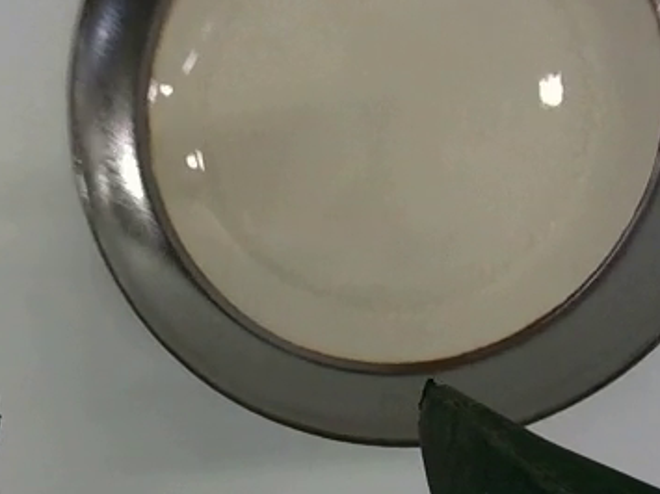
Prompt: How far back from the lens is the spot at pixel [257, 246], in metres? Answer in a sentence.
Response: The spot at pixel [257, 246] appears at a camera distance of 0.288 metres.

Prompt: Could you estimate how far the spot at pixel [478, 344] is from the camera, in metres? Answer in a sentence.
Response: In camera coordinates, the spot at pixel [478, 344] has a depth of 0.276 metres.

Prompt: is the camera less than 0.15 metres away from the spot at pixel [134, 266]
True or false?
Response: False.

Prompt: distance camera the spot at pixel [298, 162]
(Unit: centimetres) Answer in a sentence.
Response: The spot at pixel [298, 162] sits 27.9 centimetres from the camera.

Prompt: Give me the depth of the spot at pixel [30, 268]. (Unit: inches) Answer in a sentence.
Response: The depth of the spot at pixel [30, 268] is 12.3 inches.

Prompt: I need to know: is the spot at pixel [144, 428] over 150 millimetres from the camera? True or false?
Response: True.

